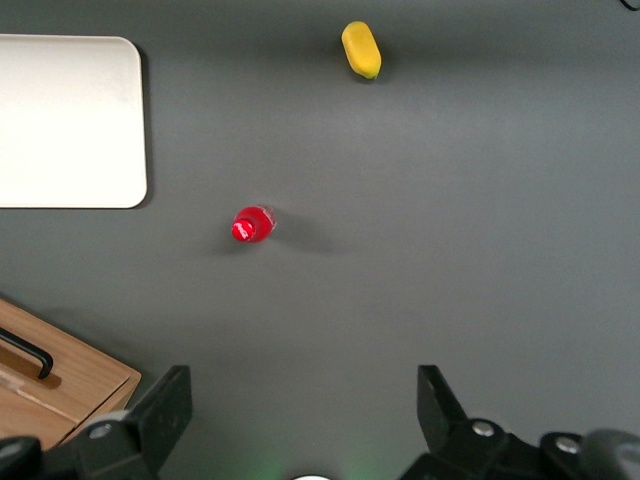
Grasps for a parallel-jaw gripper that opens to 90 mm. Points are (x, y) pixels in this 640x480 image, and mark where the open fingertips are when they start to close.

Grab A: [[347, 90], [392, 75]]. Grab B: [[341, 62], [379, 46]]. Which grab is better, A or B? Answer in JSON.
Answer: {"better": "B", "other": "slips"}

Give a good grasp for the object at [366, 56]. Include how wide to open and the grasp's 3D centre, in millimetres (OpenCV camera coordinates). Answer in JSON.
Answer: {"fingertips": [[335, 55], [383, 52]], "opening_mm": 78, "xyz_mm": [57, -303, 622]}

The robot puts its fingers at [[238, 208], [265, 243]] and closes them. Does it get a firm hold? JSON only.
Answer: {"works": true}

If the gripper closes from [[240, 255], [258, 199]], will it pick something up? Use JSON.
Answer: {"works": true}

